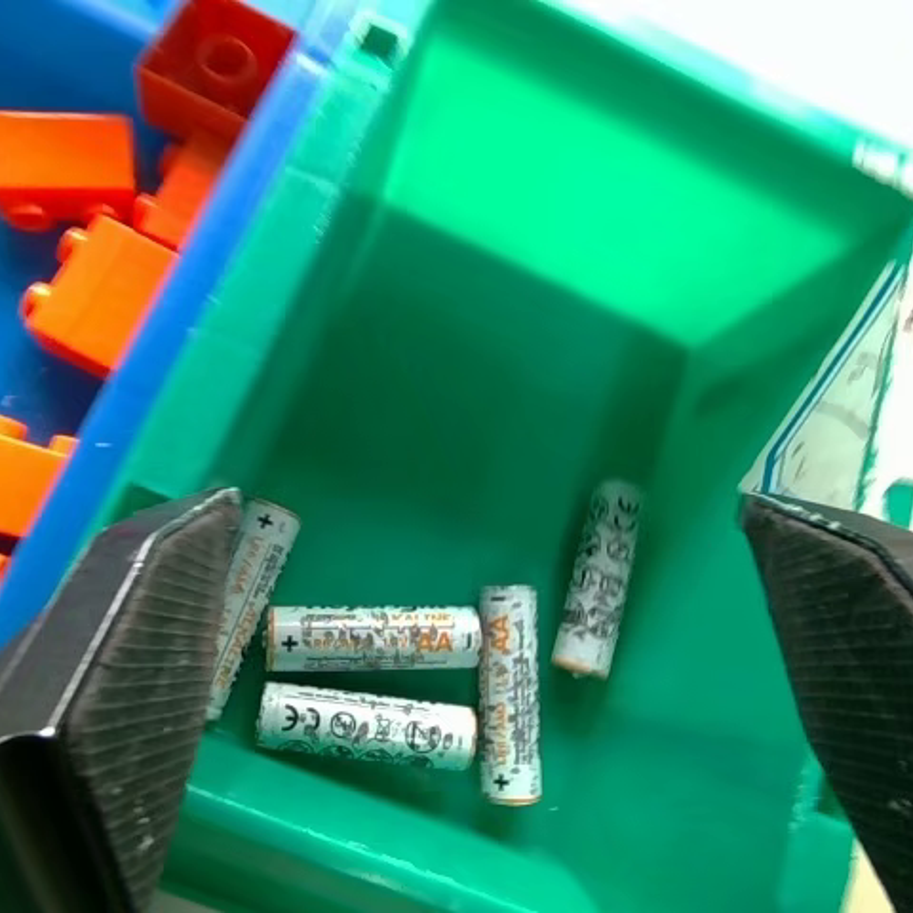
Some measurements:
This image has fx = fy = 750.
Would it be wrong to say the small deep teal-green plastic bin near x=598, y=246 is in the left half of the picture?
yes
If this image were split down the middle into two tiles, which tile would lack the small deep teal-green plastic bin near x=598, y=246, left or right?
left
